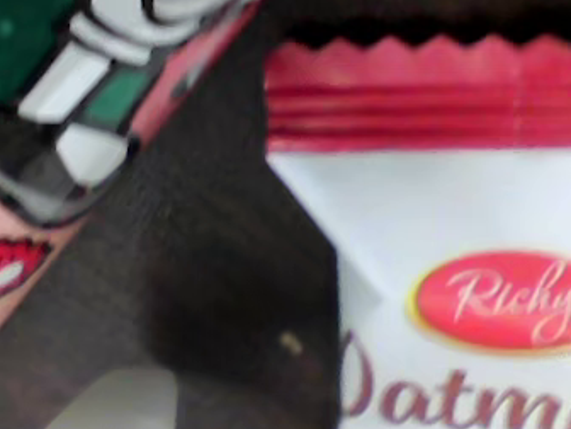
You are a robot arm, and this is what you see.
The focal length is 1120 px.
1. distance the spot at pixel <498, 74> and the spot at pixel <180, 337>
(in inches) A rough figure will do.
2 inches
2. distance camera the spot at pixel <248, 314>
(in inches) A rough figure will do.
5 inches
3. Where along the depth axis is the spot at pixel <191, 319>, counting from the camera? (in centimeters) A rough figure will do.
14 centimeters
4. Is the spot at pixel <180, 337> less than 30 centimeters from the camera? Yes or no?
Yes
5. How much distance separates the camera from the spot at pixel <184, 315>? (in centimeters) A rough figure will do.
14 centimeters
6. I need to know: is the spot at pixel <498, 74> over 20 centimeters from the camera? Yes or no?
No
